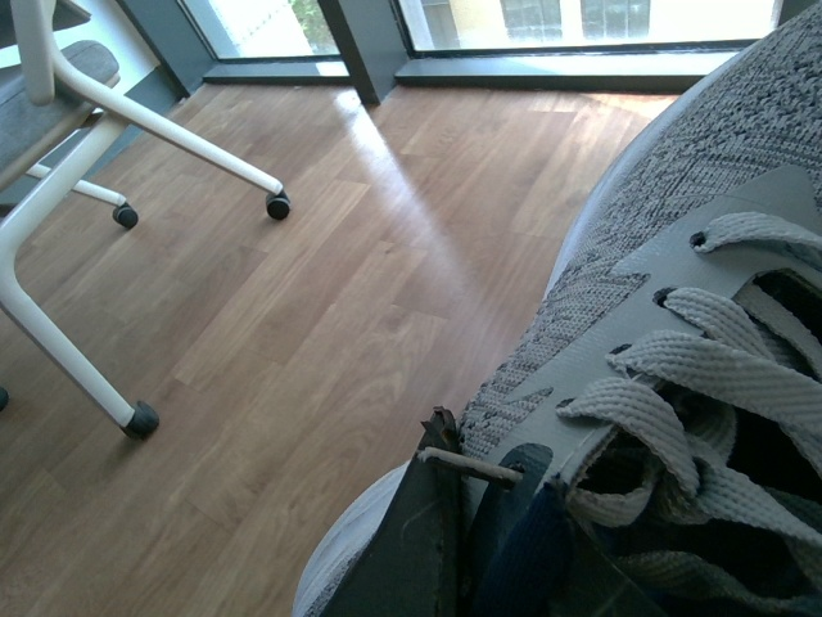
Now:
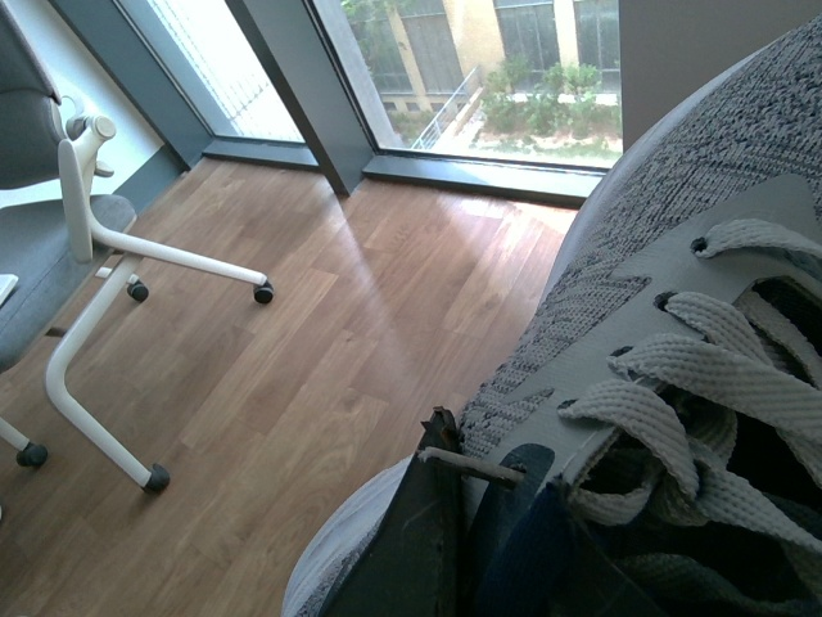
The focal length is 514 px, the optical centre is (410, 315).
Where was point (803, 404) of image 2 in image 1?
on the gripper
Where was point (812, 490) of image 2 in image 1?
on the gripper
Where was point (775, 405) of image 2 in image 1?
on the gripper
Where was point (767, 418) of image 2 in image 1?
on the gripper
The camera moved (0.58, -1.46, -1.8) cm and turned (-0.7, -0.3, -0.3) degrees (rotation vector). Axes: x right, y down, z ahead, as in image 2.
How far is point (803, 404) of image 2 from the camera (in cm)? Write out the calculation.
Same point in image 1: it moves with the camera, so can't triangulate
Estimated depth: about 7.7 cm
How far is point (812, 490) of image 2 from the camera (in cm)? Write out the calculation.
Same point in image 1: it moves with the camera, so can't triangulate
Estimated depth: about 8.7 cm
